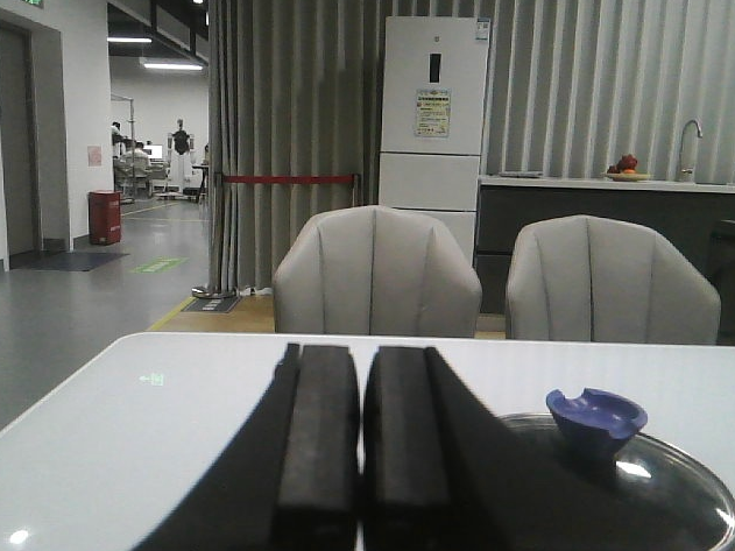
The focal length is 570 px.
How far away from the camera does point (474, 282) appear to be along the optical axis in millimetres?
1295

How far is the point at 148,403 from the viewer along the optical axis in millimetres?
643

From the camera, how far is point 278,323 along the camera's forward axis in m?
1.292

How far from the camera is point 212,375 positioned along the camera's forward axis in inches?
28.94

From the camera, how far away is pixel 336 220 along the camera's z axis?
4.589 ft

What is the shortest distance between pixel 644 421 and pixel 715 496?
0.069 m

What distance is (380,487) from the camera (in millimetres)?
77

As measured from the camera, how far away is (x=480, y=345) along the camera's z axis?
920mm

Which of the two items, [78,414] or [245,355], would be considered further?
[245,355]

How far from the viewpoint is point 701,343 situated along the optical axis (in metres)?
1.273

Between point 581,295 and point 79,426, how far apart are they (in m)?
1.131

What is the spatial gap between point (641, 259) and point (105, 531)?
1.261 m

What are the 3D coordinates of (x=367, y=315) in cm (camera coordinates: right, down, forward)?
(0.0, 9.6, 139.7)

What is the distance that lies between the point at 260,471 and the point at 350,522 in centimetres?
1.3

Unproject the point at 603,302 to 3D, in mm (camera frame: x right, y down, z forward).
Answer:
(563, 63, 1372)

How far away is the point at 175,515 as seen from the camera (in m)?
0.064

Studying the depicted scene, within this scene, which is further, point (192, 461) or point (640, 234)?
point (640, 234)

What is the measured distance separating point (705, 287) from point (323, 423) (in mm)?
1405

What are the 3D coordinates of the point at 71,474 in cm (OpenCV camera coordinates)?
(-25.9, 17.4, 51.4)

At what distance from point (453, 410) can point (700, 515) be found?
37.2 centimetres

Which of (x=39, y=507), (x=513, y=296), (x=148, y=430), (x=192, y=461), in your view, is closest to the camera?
(x=39, y=507)

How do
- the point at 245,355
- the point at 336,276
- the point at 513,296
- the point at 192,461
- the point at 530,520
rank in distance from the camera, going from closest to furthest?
the point at 530,520 < the point at 192,461 < the point at 245,355 < the point at 513,296 < the point at 336,276
